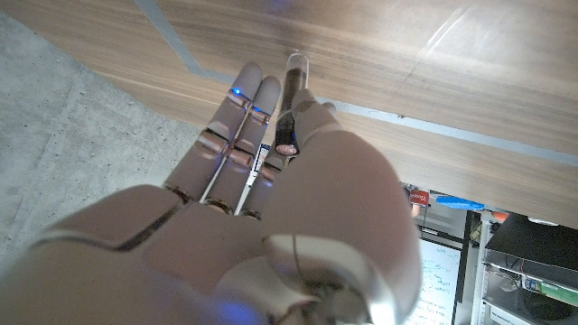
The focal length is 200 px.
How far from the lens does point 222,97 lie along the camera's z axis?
0.924 ft

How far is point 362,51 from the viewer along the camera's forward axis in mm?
140

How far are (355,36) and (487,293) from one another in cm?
276.1

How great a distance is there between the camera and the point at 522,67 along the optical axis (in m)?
0.119

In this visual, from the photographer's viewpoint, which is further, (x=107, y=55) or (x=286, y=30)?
(x=107, y=55)

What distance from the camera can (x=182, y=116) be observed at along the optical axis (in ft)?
1.447

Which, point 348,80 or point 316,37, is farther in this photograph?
point 348,80

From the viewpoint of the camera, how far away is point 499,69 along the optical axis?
0.407ft

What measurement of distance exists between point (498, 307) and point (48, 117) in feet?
9.470

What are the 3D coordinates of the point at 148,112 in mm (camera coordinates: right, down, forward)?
(-323, -120, 473)

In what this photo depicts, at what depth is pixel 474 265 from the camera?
6.427 ft

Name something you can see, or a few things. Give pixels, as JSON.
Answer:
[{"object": "lipstick", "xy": [288, 98]}]

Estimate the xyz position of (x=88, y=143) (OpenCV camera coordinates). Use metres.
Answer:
(-0.354, -0.040, 0.359)

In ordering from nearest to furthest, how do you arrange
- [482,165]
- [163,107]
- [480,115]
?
1. [480,115]
2. [482,165]
3. [163,107]

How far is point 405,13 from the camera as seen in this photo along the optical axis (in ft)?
0.357

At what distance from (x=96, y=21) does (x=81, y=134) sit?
0.238 metres

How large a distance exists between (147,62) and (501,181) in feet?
1.640

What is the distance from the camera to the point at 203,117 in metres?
0.408
